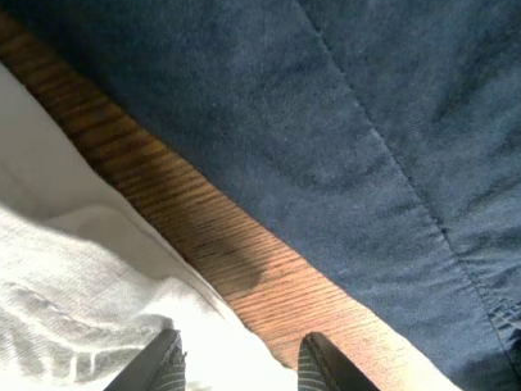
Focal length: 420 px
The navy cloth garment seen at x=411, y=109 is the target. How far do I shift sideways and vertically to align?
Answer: Right: 26 millimetres; up: 57 millimetres
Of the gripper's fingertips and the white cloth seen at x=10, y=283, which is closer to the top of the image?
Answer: The white cloth seen at x=10, y=283
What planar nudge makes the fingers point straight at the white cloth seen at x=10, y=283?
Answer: Left: 45 millimetres; up: 21 millimetres
